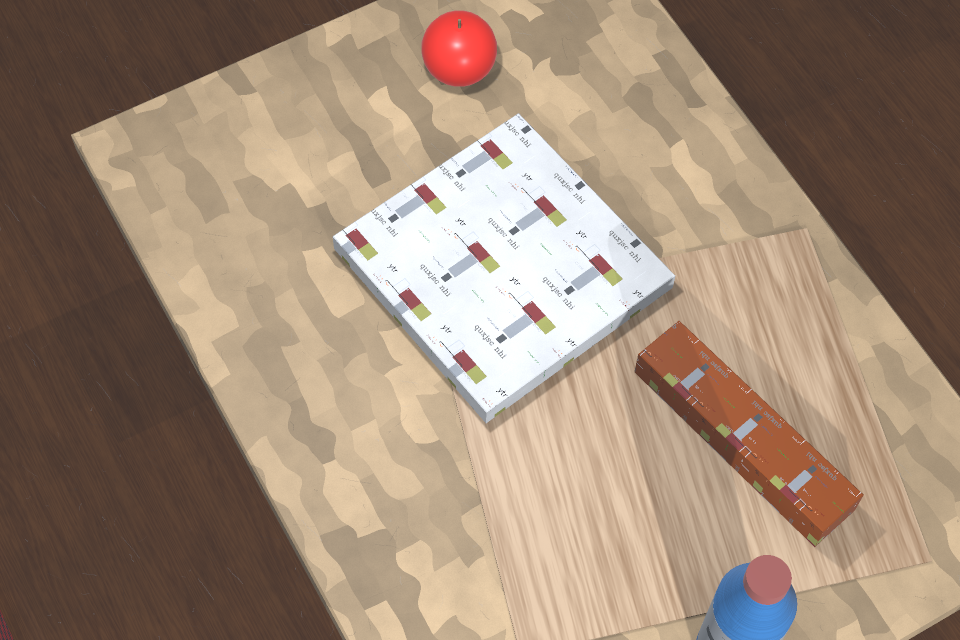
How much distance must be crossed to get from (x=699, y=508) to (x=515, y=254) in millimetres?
254

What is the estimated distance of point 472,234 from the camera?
1412mm

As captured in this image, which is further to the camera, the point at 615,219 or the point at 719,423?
the point at 615,219

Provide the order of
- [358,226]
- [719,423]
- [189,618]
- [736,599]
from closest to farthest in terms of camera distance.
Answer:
[736,599] → [719,423] → [358,226] → [189,618]

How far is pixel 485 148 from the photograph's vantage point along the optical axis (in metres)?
1.45

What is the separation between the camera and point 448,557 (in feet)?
4.29

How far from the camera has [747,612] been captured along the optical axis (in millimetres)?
1150

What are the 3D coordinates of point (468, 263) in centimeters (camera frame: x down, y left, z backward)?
(-4.6, 0.9, -139.9)

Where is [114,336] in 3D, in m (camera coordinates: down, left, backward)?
(0.021, 0.455, -2.147)

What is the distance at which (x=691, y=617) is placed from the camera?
129.0 centimetres

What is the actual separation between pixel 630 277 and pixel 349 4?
111.3 centimetres

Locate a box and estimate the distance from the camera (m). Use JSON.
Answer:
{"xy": [503, 265], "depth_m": 1.399}

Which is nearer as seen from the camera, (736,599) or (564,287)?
(736,599)

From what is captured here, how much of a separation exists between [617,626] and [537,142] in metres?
0.42

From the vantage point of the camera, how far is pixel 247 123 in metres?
1.49

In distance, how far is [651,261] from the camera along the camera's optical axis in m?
1.40

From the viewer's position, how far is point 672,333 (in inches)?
53.49

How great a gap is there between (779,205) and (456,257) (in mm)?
281
